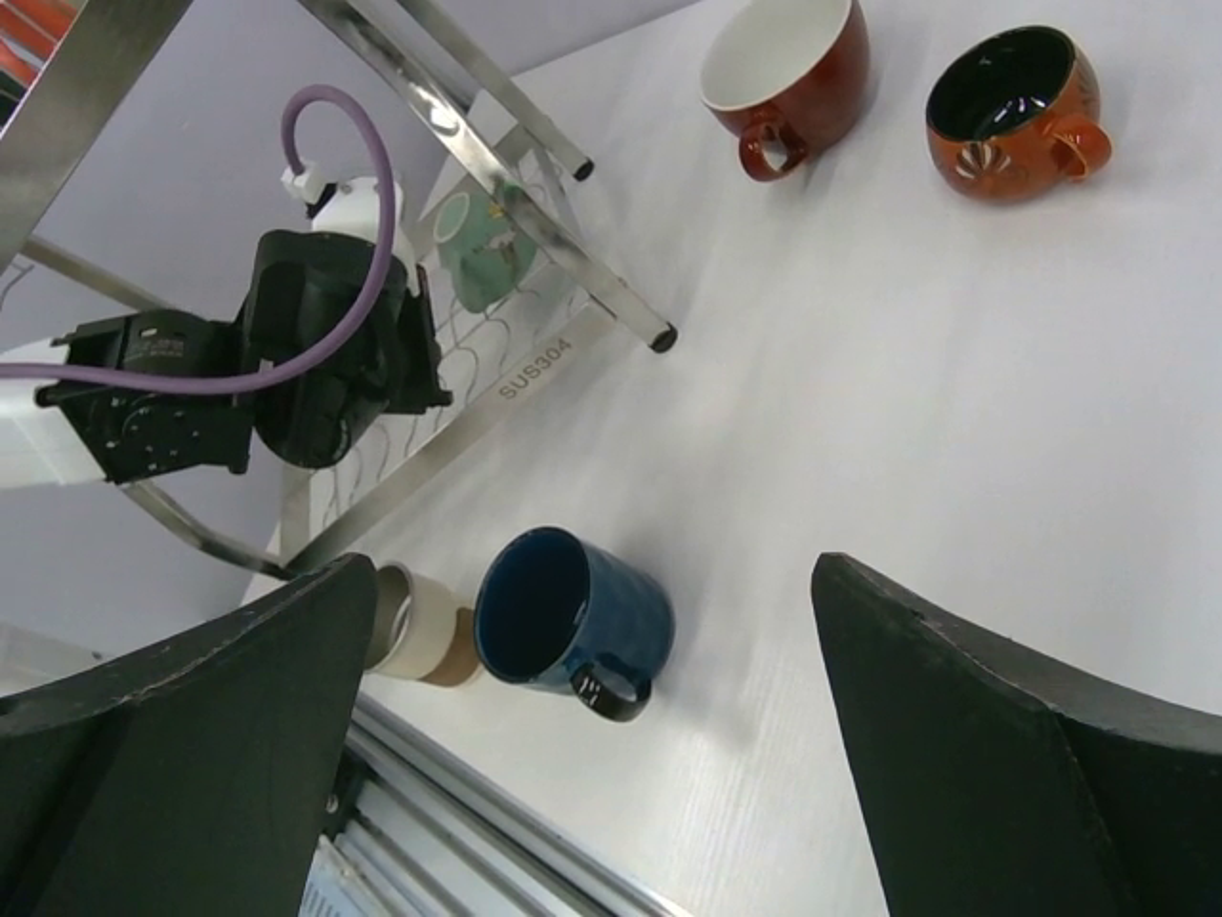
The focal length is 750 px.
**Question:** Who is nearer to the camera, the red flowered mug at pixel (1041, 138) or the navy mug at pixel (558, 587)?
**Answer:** The red flowered mug is closer.

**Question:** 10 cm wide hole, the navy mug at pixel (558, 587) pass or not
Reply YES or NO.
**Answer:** YES

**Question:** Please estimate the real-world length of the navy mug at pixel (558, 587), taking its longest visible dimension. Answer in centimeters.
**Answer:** About 11.5 cm, I think.

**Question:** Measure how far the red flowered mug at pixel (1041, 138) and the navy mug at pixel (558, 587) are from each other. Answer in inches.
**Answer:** roughly 14.1 in

